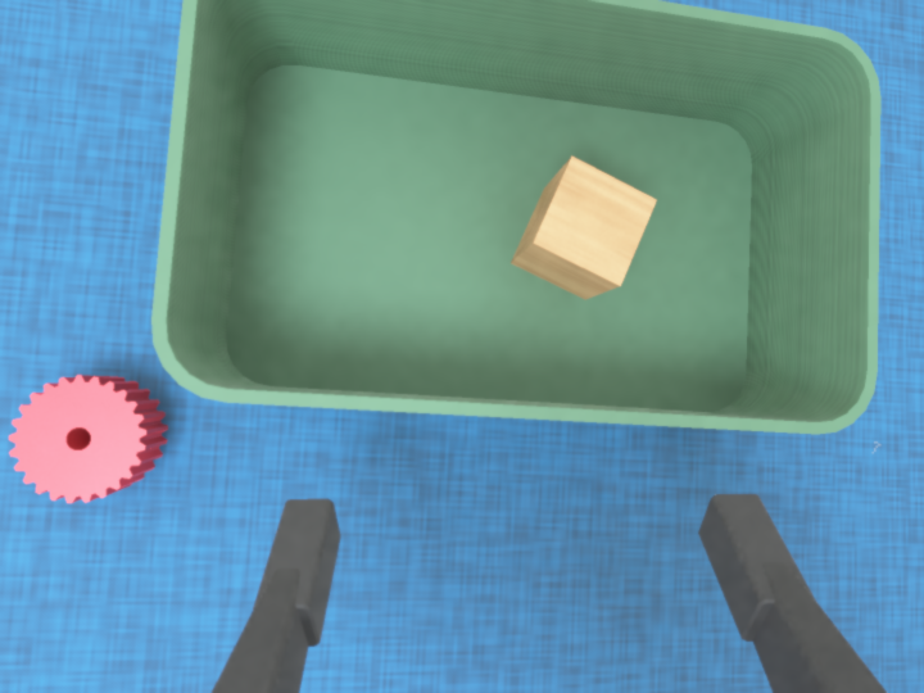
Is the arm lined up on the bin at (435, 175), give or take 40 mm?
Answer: No
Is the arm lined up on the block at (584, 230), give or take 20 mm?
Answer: No
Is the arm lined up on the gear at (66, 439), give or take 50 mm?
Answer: No
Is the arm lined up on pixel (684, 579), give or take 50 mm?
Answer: No
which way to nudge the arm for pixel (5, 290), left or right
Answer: left
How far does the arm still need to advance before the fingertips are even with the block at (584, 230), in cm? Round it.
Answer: 7
